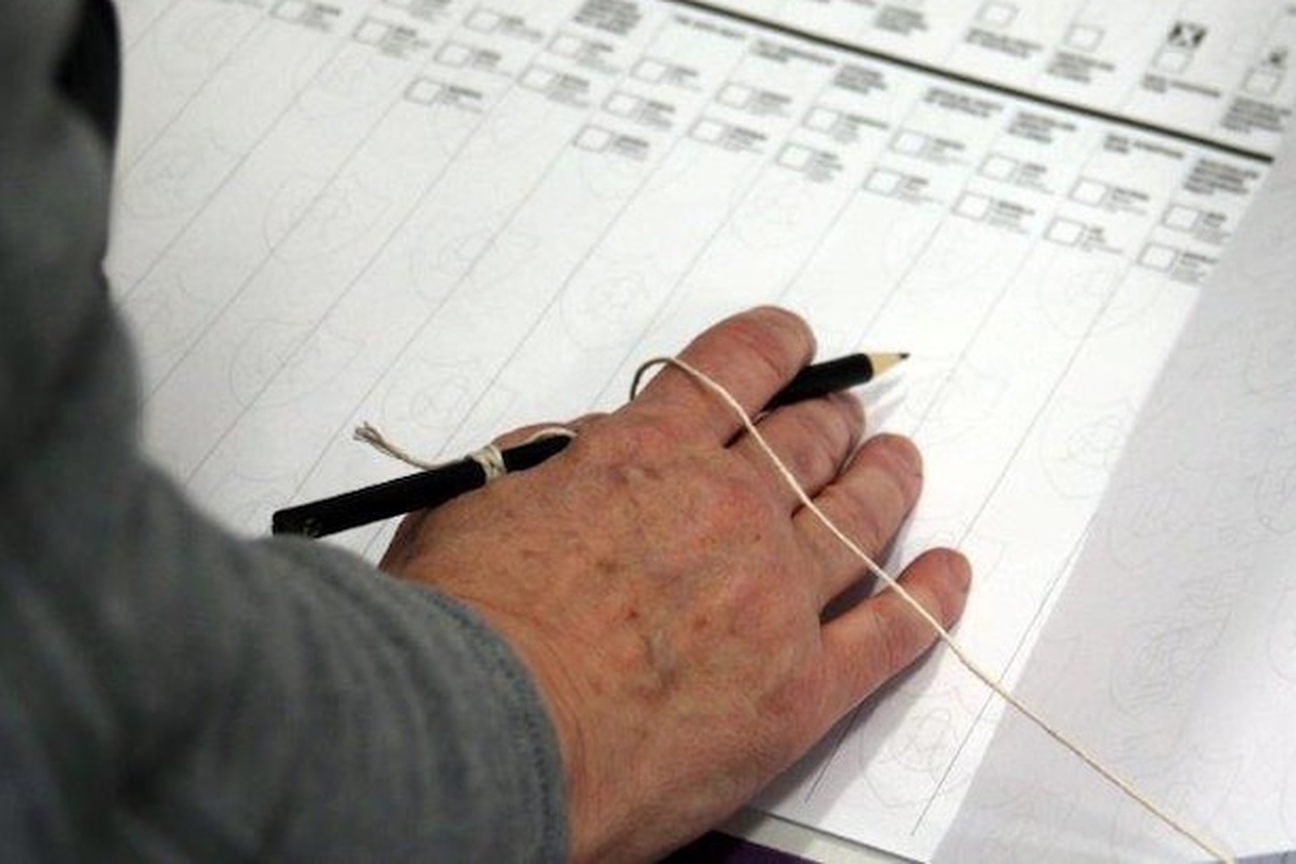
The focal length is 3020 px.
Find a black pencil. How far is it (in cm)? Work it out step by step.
Position in the image: (528, 458)
Edge pixels: (274, 530), (905, 356)
Span in the image = sqrt((905 - 274)^2 + (530 - 356)^2) = 655 px
Physical span: about 16.5 cm
Depth = focal length * physical span / span in the image = 3020 * 16.5 / 655 = 76.1 cm
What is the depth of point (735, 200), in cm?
86.4
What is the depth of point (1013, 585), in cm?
77.4
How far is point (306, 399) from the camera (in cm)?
81.8
